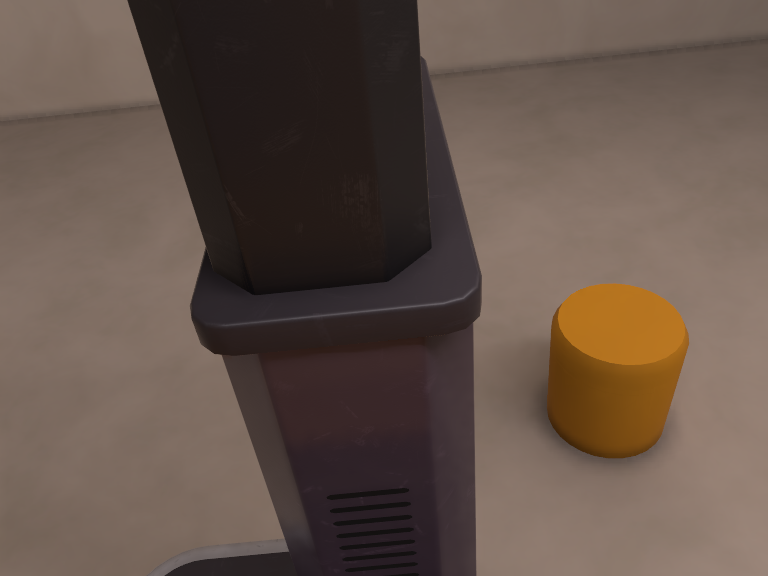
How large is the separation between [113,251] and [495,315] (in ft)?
3.615

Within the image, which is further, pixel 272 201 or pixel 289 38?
pixel 272 201

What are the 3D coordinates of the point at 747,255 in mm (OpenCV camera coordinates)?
(889, -80, 1656)

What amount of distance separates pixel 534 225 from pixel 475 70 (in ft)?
3.642

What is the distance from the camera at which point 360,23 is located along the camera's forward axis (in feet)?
0.630

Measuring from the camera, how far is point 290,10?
0.618 ft

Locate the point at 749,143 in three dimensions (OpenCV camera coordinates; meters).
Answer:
(1.116, -0.441, 2.067)

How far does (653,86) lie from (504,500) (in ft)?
5.982

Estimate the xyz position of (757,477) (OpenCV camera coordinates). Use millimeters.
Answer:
(654, 332, 1185)

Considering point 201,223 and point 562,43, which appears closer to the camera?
point 201,223

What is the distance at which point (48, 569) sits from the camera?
1.173 metres

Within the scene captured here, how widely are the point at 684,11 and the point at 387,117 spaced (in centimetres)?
282.8

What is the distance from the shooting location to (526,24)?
259.8cm

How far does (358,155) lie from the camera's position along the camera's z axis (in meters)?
0.218

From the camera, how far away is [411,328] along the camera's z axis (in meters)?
0.245

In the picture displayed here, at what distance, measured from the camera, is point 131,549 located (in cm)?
118.9

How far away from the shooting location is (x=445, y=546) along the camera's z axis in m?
0.350

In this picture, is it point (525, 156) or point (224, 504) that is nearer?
point (224, 504)

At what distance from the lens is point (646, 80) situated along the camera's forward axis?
248.1 cm

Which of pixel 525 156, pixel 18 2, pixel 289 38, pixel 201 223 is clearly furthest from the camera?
pixel 18 2

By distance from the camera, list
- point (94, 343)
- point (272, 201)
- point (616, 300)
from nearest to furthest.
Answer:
point (272, 201), point (616, 300), point (94, 343)

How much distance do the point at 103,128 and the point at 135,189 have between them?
56.1cm

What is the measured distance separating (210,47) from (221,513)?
3.825 feet
